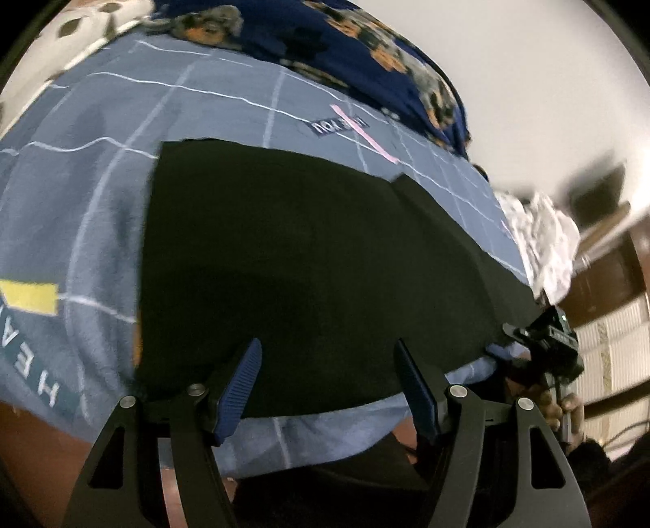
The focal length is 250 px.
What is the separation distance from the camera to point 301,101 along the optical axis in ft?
0.942

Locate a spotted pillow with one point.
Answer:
[81, 29]

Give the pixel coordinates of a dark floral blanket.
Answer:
(365,44)

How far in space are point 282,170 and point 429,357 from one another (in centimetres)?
20.5

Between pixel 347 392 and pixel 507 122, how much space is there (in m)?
1.023

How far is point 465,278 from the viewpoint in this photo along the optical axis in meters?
0.307

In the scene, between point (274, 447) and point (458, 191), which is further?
point (458, 191)

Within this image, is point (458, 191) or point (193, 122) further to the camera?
point (458, 191)

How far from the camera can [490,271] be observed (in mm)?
391

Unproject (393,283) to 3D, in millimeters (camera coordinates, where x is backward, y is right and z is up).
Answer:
(-214, 58, -8)

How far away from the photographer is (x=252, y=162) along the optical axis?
0.493ft

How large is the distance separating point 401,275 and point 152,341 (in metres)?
0.204

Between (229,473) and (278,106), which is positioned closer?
(229,473)

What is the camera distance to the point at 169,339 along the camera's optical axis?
0.339 ft

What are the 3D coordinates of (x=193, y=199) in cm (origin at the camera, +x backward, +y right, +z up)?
(-12.3, -7.6, 4.3)

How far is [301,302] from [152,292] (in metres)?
0.088

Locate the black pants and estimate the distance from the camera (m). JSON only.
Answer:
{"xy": [308, 260], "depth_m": 0.164}

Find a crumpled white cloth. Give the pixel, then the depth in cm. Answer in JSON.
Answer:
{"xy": [540, 240], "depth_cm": 91.7}

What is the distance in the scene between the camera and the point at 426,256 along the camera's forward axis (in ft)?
0.859

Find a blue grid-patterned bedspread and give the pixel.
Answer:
(101, 195)

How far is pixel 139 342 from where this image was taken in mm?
107

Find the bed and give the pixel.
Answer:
(101,171)

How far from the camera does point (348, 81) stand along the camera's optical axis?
35.0cm
